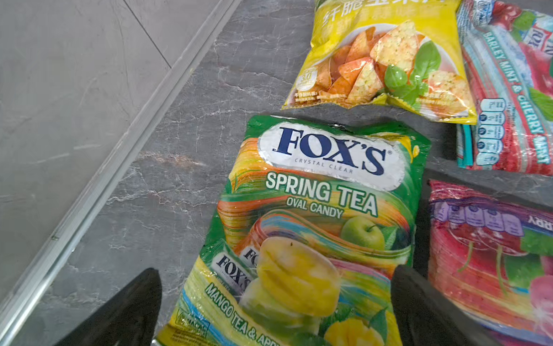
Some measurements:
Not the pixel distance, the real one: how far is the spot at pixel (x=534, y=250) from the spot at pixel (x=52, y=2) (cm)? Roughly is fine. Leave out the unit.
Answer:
37
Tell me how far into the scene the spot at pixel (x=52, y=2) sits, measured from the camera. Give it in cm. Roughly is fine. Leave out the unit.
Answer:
19
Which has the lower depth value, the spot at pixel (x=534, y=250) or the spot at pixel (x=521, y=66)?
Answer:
spot at pixel (x=534, y=250)
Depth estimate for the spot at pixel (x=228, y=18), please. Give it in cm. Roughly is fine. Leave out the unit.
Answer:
29
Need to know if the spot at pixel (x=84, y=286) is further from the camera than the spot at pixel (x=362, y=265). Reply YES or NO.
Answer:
YES.
